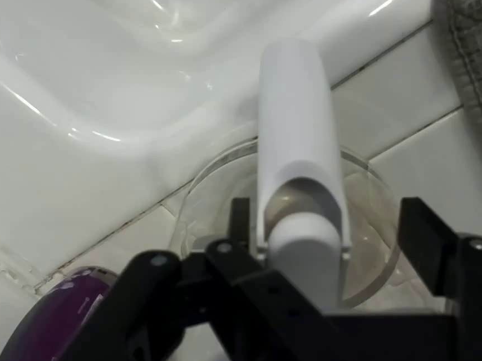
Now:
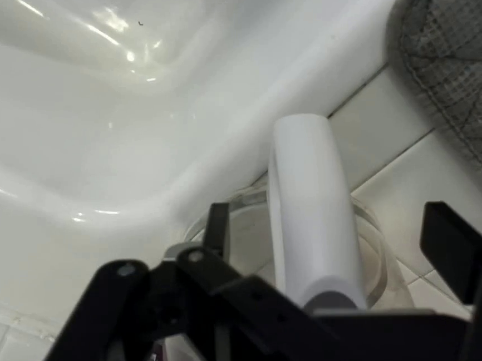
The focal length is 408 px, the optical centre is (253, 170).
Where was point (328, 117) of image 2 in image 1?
[360, 69]
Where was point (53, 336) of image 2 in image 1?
[11, 274]
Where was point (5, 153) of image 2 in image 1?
[18, 49]
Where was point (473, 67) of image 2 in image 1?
out of view
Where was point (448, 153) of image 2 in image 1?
[469, 138]
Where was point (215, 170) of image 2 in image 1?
[233, 106]
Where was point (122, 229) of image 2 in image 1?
[119, 156]
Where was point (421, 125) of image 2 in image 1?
[449, 99]
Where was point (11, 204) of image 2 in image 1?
[11, 101]
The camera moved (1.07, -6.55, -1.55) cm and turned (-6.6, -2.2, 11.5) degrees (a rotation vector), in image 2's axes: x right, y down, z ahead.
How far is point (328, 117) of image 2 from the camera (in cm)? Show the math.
Same point in image 1: (360, 69)
Lens distortion: small
Without the rotation = (360, 69) rotated by (6.6, 2.2, -11.5) degrees = (353, -6)
Shift in y = -6 - 117 = -123 px
Pixels from centre = -6 - 170 = -176 px
Depth = (focal length * move down - pixels from centre * move ahead) / shift = (408 * (-6.55) - (-176) * (-1.55)) / (-123) = (-2672.4 - 272.8) / (-123) = -2945.2 / (-123) = 23.9 cm
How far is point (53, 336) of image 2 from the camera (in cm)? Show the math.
Same point in image 1: (11, 274)
Lens distortion: small
Without the rotation = (11, 274) rotated by (6.6, 2.2, -11.5) degrees = (58, 266)
Shift in y = 266 - 336 = -70 px
Pixels from centre = 266 - 170 = 96 px
Depth = (focal length * move down - pixels from centre * move ahead) / shift = (408 * (-6.55) - 96 * (-1.55)) / (-70) = (-2672.4 - (-148.8)) / (-70) = -2523.6 / (-70) = 36.1 cm
